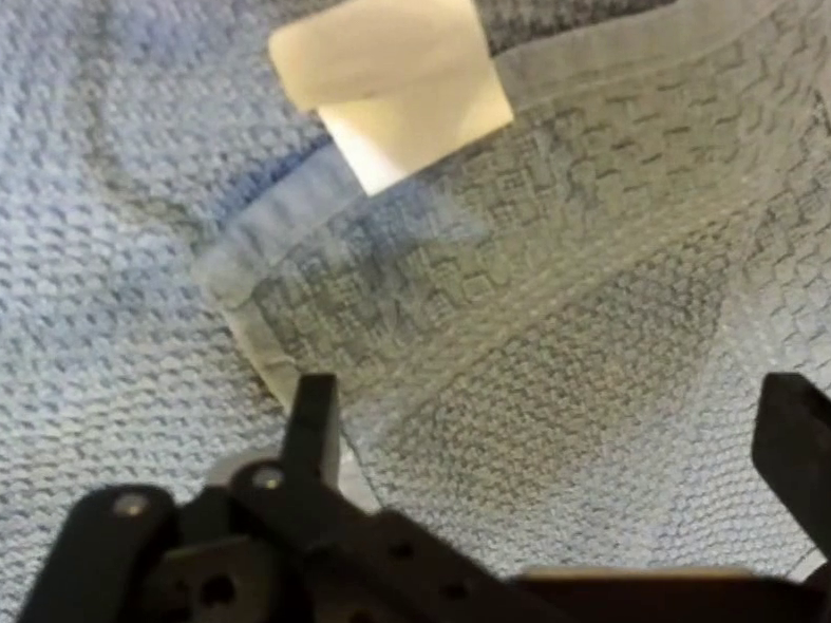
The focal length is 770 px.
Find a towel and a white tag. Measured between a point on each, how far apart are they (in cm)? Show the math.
Towel: pixel (21, 137), depth ≈ 14.7 cm
White tag: pixel (383, 63), depth ≈ 13.8 cm
Difference in the image plane ≈ 7.0 cm
Depth difference = 14.7 - 13.8 = 0.9 cm
Distance = sqrt(difference in the image plane^2 + depth difference^2) = sqrt(7.0^2 + 0.9^2) = 7.1 cm
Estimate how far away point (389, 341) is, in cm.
18.3
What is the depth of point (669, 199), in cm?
19.5
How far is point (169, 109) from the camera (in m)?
0.15
